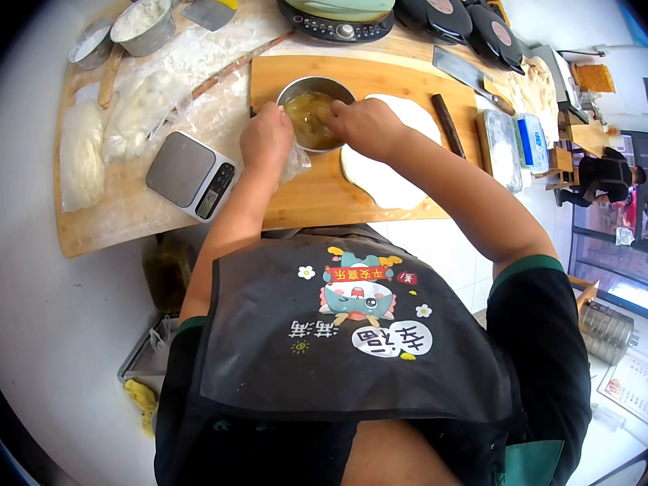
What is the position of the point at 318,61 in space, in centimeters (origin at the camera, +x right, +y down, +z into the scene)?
(-1.6, -40.6, 44.7)

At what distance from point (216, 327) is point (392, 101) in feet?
1.80

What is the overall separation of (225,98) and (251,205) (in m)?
0.29

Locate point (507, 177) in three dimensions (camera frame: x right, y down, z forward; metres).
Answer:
(0.524, -0.198, 0.557)

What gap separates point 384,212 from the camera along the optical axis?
1.740 feet

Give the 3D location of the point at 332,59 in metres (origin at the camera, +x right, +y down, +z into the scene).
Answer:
(0.015, -0.417, 0.453)

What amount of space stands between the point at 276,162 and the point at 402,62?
0.46 metres

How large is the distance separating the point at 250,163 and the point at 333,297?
0.761 ft

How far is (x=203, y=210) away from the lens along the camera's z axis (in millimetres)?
444

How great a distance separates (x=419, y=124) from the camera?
0.50 meters

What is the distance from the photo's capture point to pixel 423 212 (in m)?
0.55

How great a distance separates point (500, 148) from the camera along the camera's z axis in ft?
1.76

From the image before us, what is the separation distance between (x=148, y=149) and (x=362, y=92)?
0.47 m

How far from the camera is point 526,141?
55.0cm

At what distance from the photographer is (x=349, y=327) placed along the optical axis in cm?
20.8

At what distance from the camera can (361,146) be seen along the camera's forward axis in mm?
316

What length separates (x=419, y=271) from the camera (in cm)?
27.2
